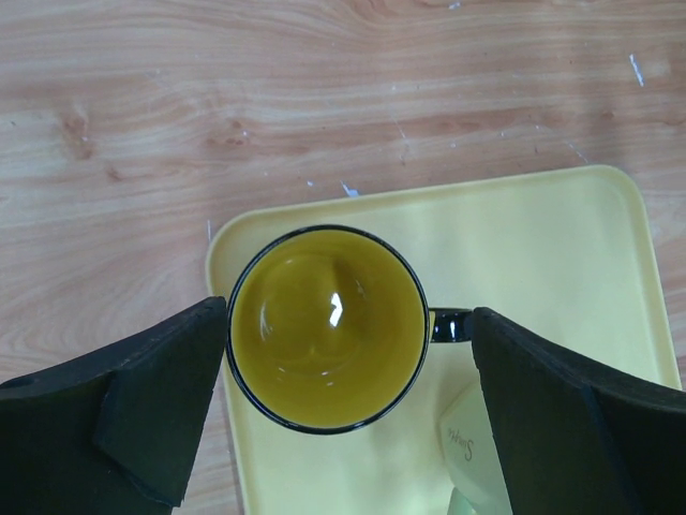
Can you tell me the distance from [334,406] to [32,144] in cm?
22.6

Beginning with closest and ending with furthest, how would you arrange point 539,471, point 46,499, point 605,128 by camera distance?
point 46,499, point 539,471, point 605,128

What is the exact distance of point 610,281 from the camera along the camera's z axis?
0.994 feet

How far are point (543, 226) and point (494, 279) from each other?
0.054m

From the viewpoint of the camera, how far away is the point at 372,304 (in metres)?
0.238

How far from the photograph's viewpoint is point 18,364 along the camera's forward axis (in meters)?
0.229

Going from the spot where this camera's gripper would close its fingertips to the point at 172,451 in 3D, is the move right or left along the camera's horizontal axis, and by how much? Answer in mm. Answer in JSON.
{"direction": "left", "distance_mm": 45}

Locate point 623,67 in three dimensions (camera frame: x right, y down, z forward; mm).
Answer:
(214, -151, 322)

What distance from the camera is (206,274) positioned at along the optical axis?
0.241m

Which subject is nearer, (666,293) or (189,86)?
(189,86)

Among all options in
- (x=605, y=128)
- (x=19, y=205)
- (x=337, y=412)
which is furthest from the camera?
(x=605, y=128)

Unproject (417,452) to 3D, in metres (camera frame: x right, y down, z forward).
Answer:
(0.044, 0.122, 0.267)

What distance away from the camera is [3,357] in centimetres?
22.8

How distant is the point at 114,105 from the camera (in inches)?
9.77

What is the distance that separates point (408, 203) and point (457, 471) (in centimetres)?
16.1

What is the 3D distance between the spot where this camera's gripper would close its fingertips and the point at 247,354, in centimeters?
7.6

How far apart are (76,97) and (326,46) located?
6.15 inches

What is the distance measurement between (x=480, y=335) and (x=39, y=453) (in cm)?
11.8

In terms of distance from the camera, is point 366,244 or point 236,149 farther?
point 236,149

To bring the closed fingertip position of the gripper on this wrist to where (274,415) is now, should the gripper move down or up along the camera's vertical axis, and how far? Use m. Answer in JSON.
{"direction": "down", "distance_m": 0.045}

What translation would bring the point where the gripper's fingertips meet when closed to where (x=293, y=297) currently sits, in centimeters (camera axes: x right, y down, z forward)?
(-3.2, 0.3, 9.6)

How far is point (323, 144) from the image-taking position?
0.272m

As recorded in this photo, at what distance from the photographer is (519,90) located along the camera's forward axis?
303 millimetres

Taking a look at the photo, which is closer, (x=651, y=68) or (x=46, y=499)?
(x=46, y=499)

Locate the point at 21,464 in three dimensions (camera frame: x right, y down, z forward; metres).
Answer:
(-0.048, 0.029, 0.060)

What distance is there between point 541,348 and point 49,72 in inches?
11.60

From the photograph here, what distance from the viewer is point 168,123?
9.99 inches
